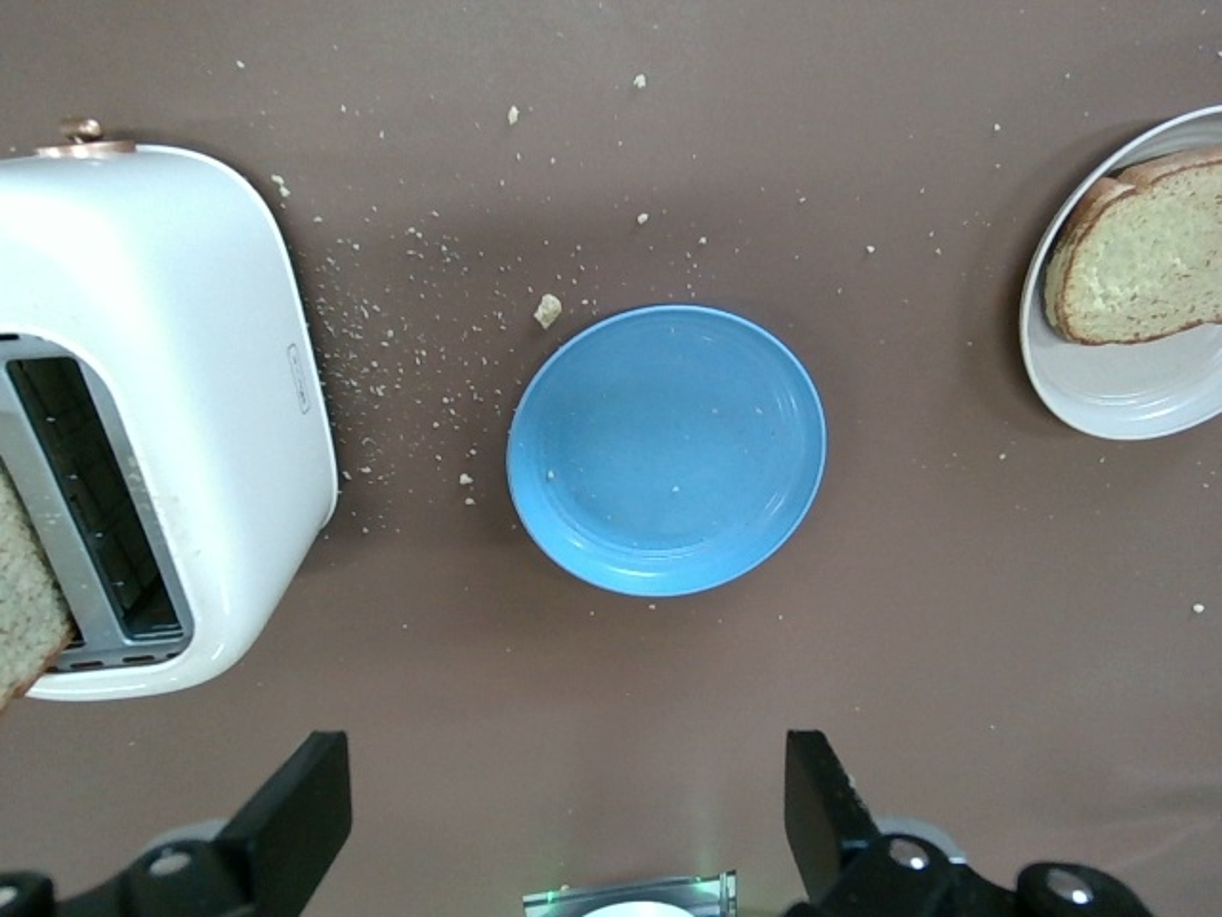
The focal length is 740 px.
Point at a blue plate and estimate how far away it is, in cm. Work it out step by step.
Location: (669, 449)
Edges: (506, 451), (827, 451)
Size in pixels = 827 - 506 = 321 px
Actual size ~ 19.8 cm
Distance from the camera = focal length * actual size / size in pixels = 740 * 19.8 / 321 = 45.6 cm
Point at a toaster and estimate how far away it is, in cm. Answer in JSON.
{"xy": [174, 383], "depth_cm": 27.9}
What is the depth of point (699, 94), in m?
0.390
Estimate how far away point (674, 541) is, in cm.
50.3
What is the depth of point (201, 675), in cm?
33.0
